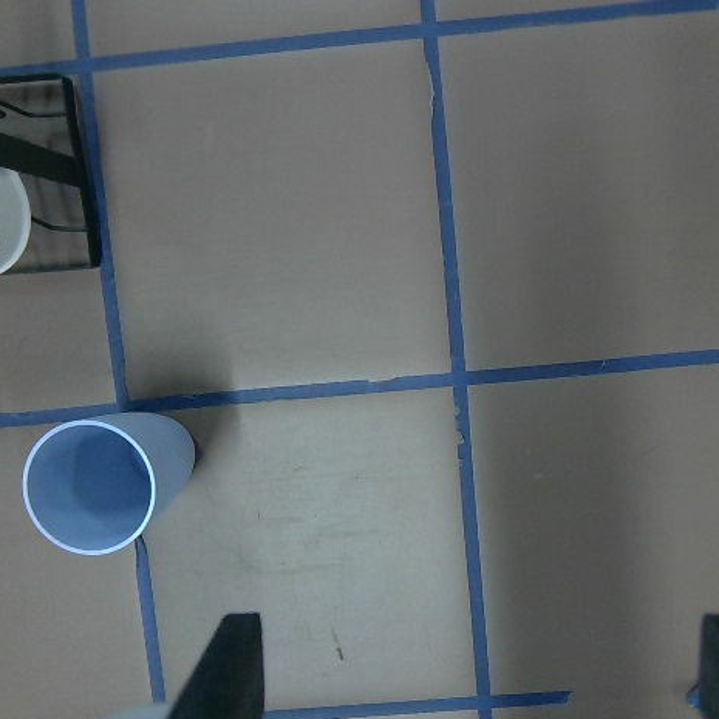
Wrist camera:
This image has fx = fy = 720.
> Work out how far the gripper fingertips are from the cup at pixel column 101, row 475.
roughly 40.5 cm
